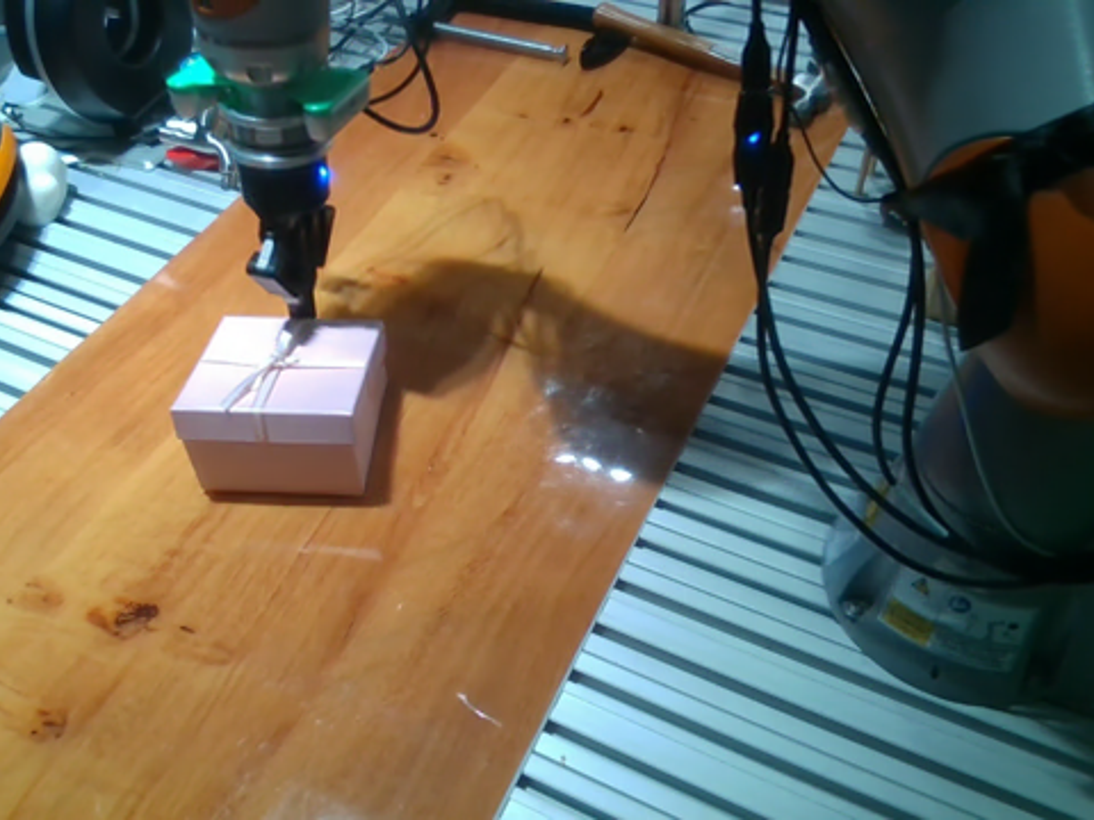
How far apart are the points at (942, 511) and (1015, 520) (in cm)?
4.5
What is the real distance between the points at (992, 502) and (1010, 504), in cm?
1.0
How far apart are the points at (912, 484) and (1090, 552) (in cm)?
11.2
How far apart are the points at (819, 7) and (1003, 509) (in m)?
0.328
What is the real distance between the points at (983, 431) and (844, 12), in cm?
29.0
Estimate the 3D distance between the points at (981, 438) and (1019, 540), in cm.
6.8
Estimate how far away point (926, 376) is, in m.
0.727
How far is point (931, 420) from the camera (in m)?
0.699
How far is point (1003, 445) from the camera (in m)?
0.664
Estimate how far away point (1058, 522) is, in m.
0.650
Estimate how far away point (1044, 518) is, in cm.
65.1
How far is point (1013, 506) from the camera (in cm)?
65.6
